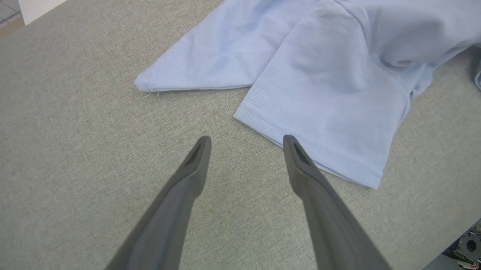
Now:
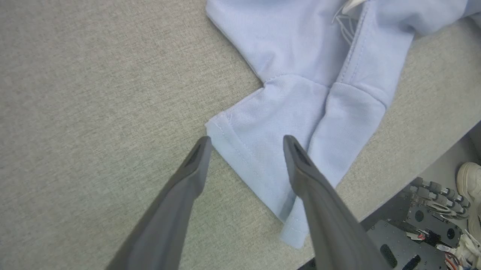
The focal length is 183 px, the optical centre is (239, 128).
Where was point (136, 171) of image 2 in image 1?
[232, 256]
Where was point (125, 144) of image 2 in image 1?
[222, 235]
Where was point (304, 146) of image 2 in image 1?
[365, 223]
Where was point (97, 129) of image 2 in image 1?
[200, 225]
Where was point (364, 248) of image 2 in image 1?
on the gripper
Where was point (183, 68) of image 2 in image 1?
[262, 169]
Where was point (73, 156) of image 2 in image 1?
[185, 246]
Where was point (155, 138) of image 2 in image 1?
[244, 229]
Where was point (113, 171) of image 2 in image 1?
[215, 257]
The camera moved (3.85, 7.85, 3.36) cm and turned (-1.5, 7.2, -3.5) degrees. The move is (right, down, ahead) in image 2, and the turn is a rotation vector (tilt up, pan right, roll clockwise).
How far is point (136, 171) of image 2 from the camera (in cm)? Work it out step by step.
Match in image 1: (232, 256)
Lens distortion: small
Without the rotation = (232, 256) rotated by (1.5, -7.2, 3.5) degrees = (201, 250)
Shift in y = 250 - 171 = 79 px
Pixels from centre = 250 - 128 = 122 px
Depth = (focal length * move down - pixels from centre * move ahead) / shift = (183 * 7.85 - 122 * 3.36) / 79 = (1436.55 - 409.92) / 79 = 1026.63 / 79 = 13.0 cm
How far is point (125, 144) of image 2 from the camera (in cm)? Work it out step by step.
Match in image 1: (222, 235)
Lens distortion: small
Without the rotation = (222, 235) rotated by (1.5, -7.2, 3.5) degrees = (192, 229)
Shift in y = 229 - 144 = 85 px
Pixels from centre = 229 - 128 = 101 px
Depth = (focal length * move down - pixels from centre * move ahead) / shift = (183 * 7.85 - 101 * 3.36) / 85 = (1436.55 - 339.36) / 85 = 1097.19 / 85 = 12.9 cm
